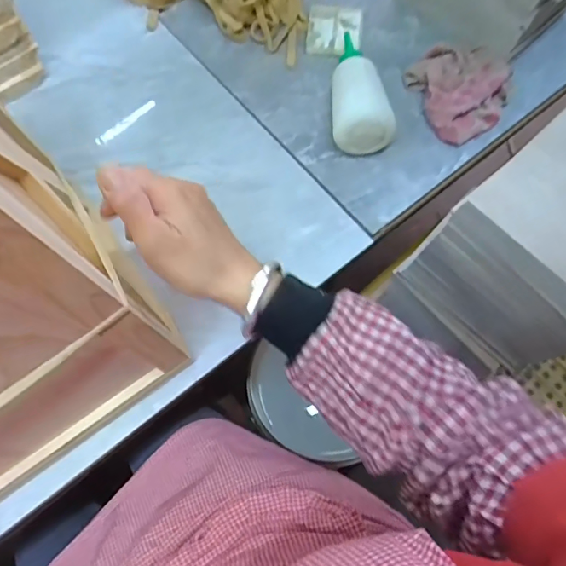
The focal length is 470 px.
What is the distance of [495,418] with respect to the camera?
11.89 inches

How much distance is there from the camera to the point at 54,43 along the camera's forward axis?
57.7 centimetres

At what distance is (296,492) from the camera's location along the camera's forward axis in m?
0.487

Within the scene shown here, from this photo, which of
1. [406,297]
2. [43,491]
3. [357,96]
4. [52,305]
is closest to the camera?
[52,305]

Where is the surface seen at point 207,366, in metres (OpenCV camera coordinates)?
(-0.072, 0.080, 0.450)

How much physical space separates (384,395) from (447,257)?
0.952ft

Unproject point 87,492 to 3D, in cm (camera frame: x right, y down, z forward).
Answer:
(-25.3, 27.1, 61.5)

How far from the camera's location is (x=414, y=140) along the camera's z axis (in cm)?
53.1

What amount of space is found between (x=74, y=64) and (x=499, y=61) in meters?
0.504

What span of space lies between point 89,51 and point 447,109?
432mm

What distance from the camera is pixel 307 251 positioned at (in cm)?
48.7

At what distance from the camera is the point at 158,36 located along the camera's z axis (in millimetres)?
592

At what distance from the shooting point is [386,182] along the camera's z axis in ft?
1.696

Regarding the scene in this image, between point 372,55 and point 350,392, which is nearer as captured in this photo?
point 350,392

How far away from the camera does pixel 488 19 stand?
53.3 cm

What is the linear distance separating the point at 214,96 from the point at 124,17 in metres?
0.166

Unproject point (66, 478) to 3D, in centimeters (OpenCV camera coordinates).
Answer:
(-19.1, 17.3, 41.9)

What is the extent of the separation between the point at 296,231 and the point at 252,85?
0.199 m

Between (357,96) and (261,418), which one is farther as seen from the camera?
(261,418)

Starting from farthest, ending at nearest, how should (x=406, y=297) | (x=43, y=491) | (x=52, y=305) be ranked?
(x=406, y=297) → (x=43, y=491) → (x=52, y=305)

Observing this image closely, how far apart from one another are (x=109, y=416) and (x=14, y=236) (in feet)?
0.882

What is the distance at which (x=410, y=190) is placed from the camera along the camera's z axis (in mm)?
513

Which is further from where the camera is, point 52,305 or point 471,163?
point 471,163
